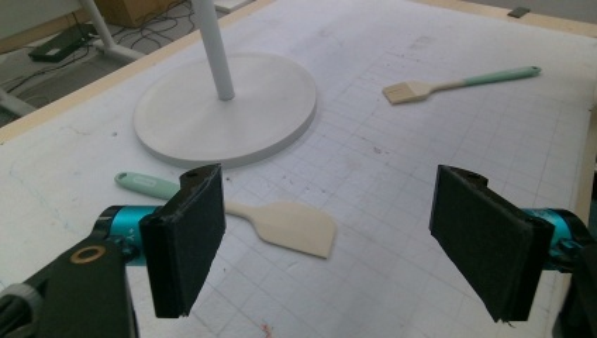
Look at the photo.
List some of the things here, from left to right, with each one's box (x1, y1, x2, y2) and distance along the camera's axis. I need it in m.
1. beige spatula: [114, 172, 337, 258]; 0.247 m
2. white round stand: [134, 54, 317, 168]; 0.329 m
3. beige spatula: [383, 66, 541, 104]; 0.352 m

